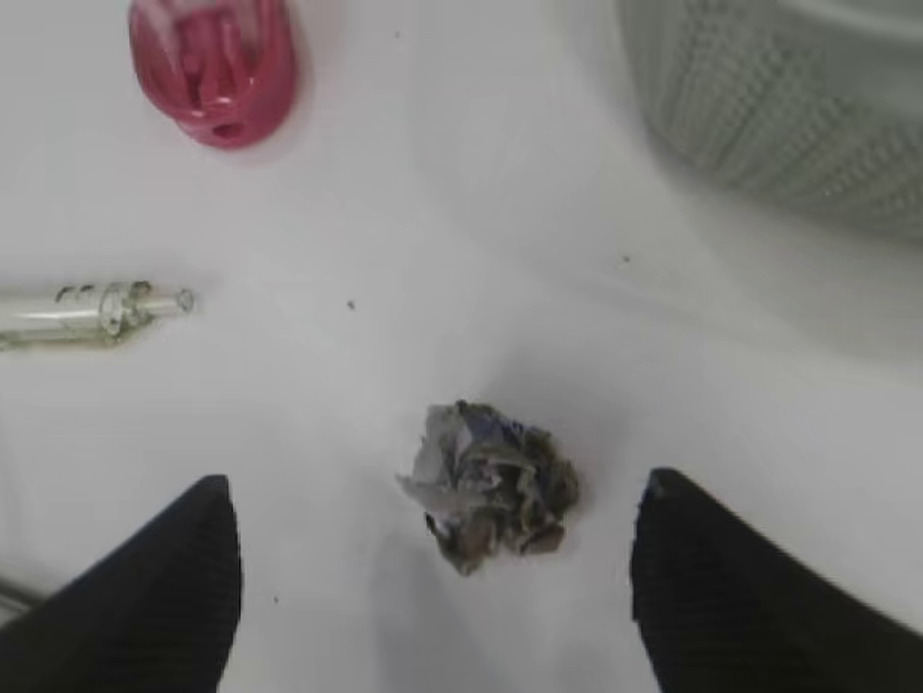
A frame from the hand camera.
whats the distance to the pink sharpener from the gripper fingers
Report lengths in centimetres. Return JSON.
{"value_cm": 11.9}
